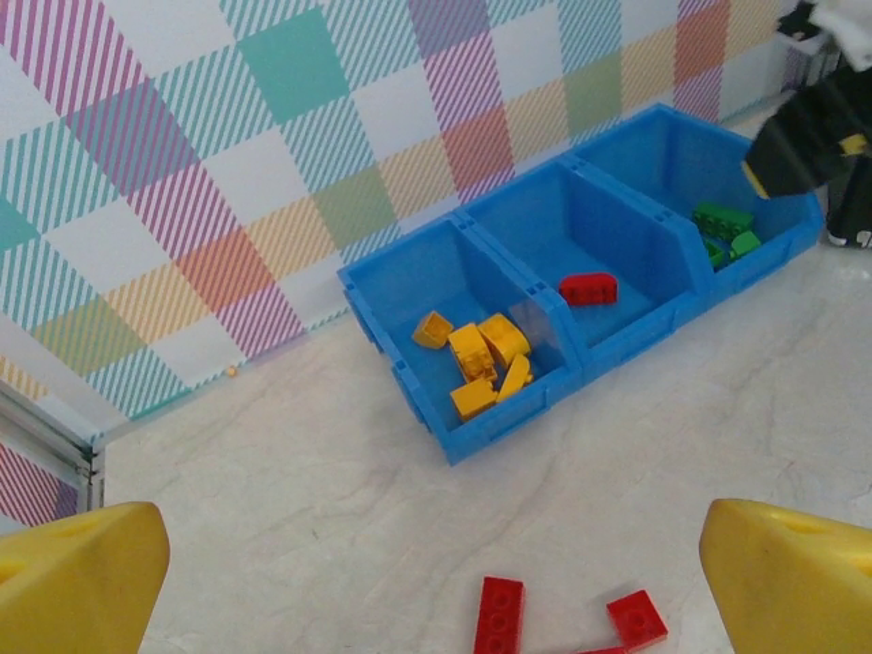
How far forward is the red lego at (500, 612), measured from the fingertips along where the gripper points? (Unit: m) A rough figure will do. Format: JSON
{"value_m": 0.21}
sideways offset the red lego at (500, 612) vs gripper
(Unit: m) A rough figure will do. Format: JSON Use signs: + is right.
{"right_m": 0.06}
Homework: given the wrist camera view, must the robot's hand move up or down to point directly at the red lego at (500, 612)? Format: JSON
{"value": "down"}
